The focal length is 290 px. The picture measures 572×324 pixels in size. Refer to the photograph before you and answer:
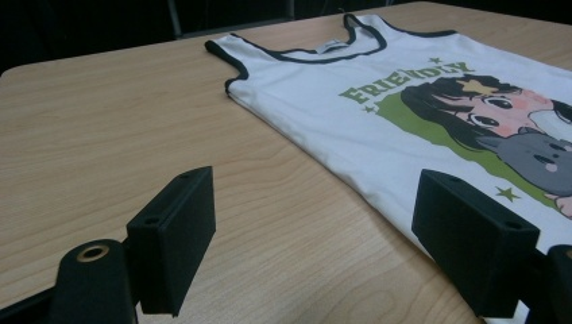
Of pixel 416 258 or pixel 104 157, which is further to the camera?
pixel 104 157

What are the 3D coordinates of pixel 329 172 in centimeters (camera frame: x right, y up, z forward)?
(3.0, -0.6, 19.9)

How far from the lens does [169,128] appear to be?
0.815 ft

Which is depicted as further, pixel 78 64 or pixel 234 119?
pixel 78 64

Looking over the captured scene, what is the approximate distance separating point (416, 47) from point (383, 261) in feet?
1.149

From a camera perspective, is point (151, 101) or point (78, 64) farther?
point (78, 64)

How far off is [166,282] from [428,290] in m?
0.117

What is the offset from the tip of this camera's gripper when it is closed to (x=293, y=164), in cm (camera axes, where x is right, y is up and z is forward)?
(-0.4, 0.6, 9.3)

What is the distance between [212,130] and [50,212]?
0.121 meters

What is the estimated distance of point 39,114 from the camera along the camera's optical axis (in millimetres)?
277

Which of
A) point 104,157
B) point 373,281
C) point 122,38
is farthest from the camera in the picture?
point 122,38

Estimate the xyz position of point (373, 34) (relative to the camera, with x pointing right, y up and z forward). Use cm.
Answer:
(13.2, 19.4, 44.2)

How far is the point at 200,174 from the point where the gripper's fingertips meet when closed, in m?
0.042

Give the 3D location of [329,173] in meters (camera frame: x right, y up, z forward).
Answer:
(0.029, -0.007, 0.198)

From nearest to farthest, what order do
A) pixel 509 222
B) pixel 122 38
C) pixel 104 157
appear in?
pixel 509 222 < pixel 104 157 < pixel 122 38

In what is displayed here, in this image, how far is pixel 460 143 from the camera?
0.218 m

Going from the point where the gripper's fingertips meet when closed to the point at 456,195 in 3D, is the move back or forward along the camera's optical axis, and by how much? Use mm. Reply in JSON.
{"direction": "back", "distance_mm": 32}

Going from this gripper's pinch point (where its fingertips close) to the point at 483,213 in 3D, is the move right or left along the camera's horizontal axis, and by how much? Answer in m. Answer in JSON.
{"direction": "right", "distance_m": 0.039}

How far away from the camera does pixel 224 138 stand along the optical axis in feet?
0.771

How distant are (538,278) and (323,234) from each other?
0.103 meters

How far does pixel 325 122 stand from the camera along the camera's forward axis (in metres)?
0.246

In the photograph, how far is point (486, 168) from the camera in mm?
195

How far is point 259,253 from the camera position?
150 millimetres

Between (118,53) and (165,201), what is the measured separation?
0.442 meters

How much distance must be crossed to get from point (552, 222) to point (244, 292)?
0.169m

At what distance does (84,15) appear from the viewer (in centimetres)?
159.7

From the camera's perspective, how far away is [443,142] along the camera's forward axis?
21.9 centimetres
